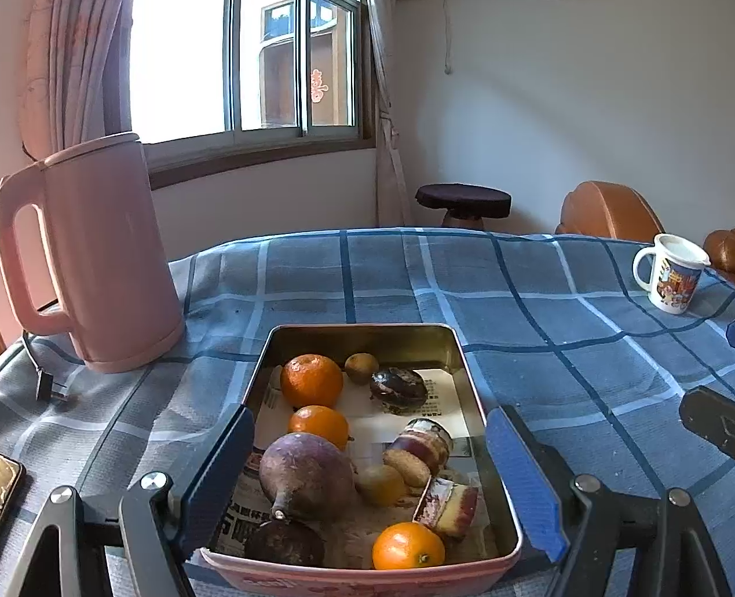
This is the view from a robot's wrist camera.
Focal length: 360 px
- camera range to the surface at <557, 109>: 198.1 centimetres.
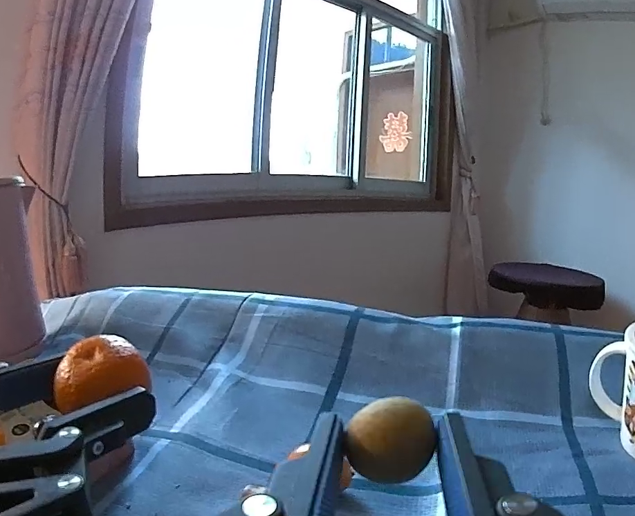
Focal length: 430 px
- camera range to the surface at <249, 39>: 154.5 centimetres.
